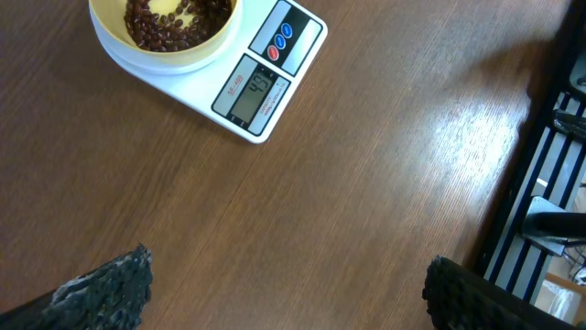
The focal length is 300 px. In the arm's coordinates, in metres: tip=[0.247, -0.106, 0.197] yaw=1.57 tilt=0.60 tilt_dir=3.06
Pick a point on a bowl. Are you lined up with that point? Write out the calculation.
Bowl: at (108, 18)
Where the gripper would land if lowered vertically: (279, 228)
Gap right in the image ~ -0.145 m
Gap up in the image ~ 0.173 m
Image right, in the arm's axes = (cos(yaw), sin(yaw)) = (cos(1.57), sin(1.57)) = (0.001, 1.000)
Image up, in the arm's axes = (-sin(yaw), cos(yaw)) = (-1.000, 0.001)
Move = gap right * image right + gap up * image up = -0.145 * (0.001, 1.000) + 0.173 * (-1.000, 0.001) = (-0.173, -0.145) m
New position = tip + move = (0.247, -0.106) + (-0.173, -0.145) = (0.074, -0.251) m
Length of the move = sqrt((-0.173)**2 + (-0.145)**2) = 0.226 m
Lined up (within 0.02 m)? 0.226 >= 0.02, so no
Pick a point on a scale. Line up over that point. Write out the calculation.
Scale: at (239, 91)
Where the gripper would land if lowered vertically: (279, 228)
Gap right in the image ~ -0.043 m
Gap up in the image ~ 0.136 m
Image right, in the arm's axes = (cos(yaw), sin(yaw)) = (cos(1.57), sin(1.57)) = (0.001, 1.000)
Image up, in the arm's axes = (-sin(yaw), cos(yaw)) = (-1.000, 0.001)
Move = gap right * image right + gap up * image up = -0.043 * (0.001, 1.000) + 0.136 * (-1.000, 0.001) = (-0.136, -0.043) m
New position = tip + move = (0.247, -0.106) + (-0.136, -0.043) = (0.111, -0.149) m
Length of the move = sqrt((-0.136)**2 + (-0.043)**2) = 0.143 m
Already lined up (within 0.02 m)? 0.143 >= 0.02, so no
